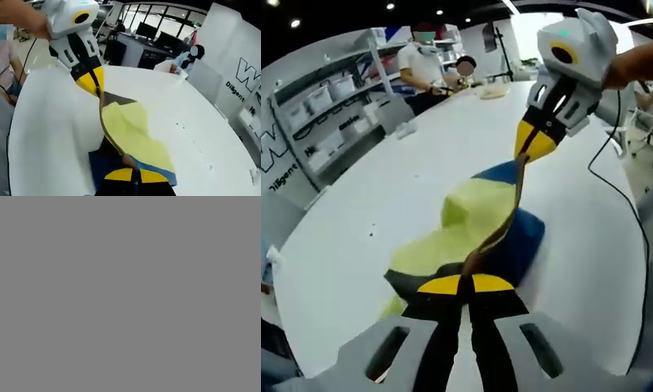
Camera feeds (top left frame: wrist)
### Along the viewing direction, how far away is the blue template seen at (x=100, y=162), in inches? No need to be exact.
9

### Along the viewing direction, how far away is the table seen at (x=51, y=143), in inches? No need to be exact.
9

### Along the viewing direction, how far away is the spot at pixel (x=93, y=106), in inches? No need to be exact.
15

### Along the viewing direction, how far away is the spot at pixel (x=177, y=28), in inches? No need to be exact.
125

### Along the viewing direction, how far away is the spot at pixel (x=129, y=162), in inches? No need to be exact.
5

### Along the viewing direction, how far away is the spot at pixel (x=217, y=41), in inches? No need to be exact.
69

